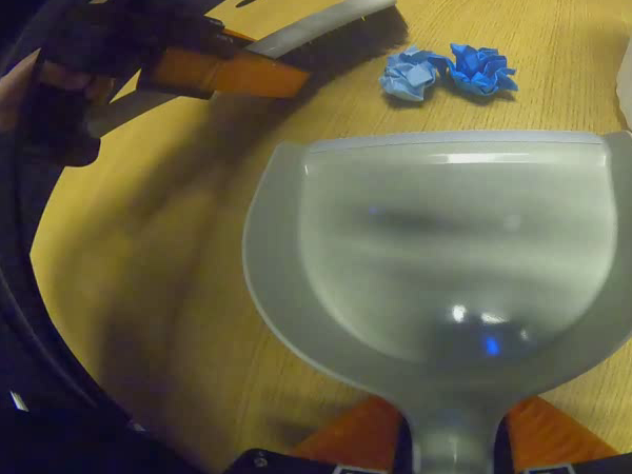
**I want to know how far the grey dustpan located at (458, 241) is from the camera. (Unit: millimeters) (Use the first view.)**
153 mm

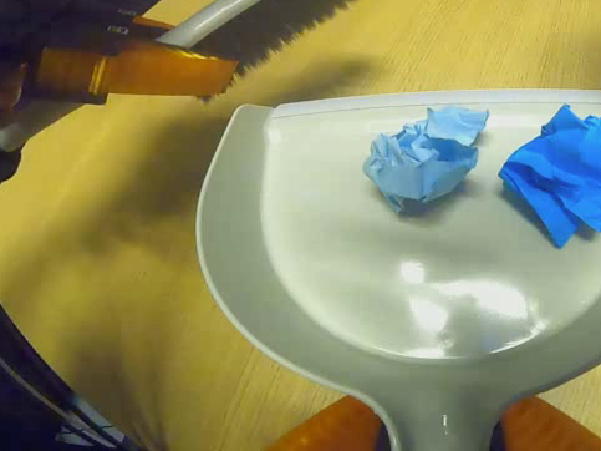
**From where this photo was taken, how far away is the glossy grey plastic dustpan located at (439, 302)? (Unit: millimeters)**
144 mm

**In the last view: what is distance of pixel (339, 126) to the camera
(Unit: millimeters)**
184 mm

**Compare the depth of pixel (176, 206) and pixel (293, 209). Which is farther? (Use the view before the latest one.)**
Pixel (176, 206)

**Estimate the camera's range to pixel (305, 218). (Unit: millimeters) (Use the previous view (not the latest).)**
188 mm

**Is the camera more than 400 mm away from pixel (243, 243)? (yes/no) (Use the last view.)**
No

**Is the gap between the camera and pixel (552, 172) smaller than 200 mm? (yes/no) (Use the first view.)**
Yes

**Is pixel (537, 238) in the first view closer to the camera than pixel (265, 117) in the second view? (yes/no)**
Yes

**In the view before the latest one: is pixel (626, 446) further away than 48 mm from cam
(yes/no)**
Yes

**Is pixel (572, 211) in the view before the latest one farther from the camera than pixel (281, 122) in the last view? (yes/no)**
No

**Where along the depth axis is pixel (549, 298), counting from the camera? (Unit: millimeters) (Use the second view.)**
127 mm

